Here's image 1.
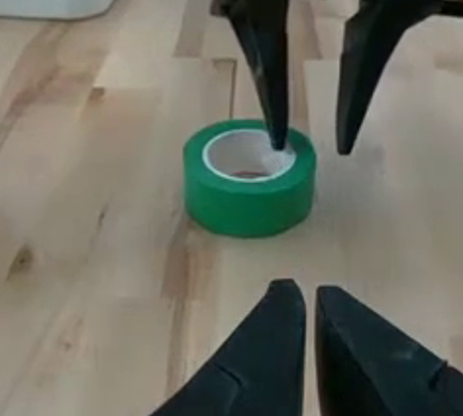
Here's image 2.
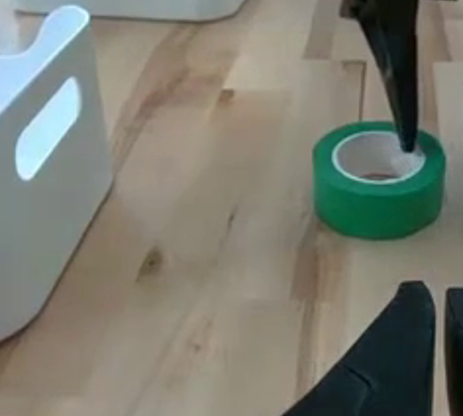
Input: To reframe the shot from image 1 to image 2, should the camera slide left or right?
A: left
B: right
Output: A
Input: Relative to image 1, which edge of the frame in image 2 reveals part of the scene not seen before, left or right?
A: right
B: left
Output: B
